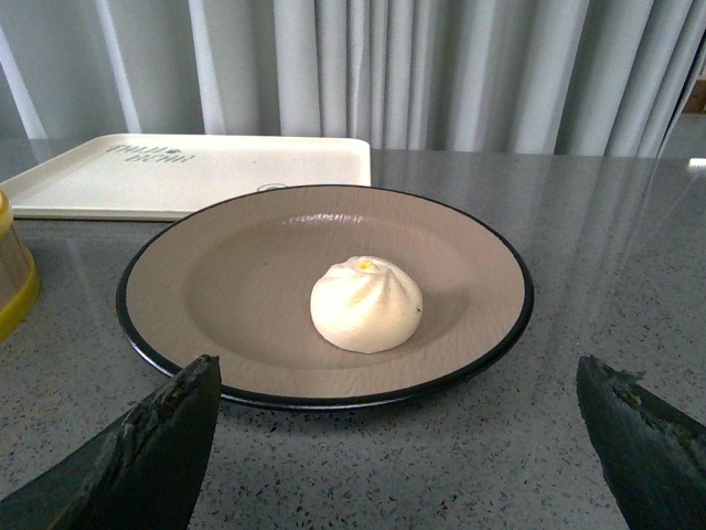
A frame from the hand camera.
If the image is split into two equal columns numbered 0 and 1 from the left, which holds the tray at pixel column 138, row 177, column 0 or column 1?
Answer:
column 0
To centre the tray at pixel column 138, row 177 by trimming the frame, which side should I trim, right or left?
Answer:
right
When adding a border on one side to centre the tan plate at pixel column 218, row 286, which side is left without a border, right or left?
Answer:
right
